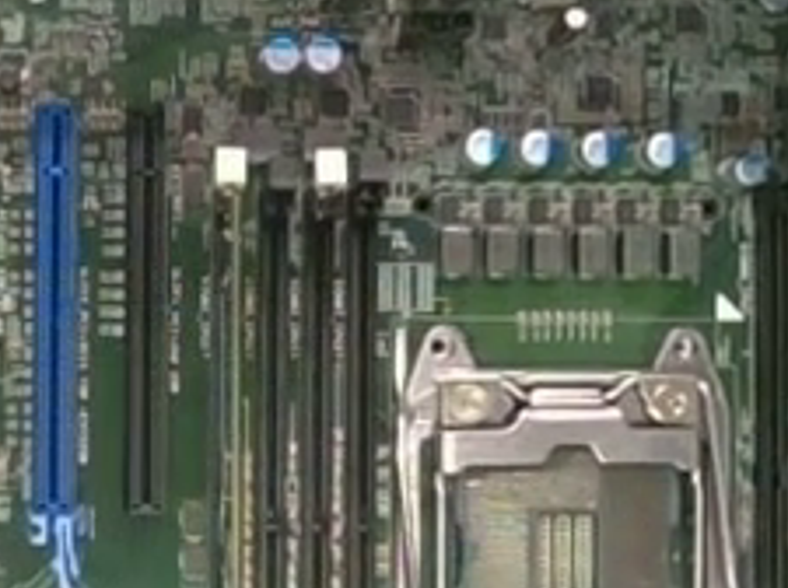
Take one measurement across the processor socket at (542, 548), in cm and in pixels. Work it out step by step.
Real size ≈ 7.8 cm
Edges: (398, 554), (731, 542)
Apparent size = √((731 - 398)² + (554 - 542)²) = 333 px
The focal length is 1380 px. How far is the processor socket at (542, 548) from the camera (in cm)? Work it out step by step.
Depth = focal length · real size / apparent size = 1380 · 7.8 / 333 = 32.3 cm
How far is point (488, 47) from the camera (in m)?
0.324
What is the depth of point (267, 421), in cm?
32.0
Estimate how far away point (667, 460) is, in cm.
31.6
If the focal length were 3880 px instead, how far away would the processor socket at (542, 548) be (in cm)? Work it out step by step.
Depth = focal length · real size / apparent size = 3880 · 7.8 / 333 = 90.9 cm
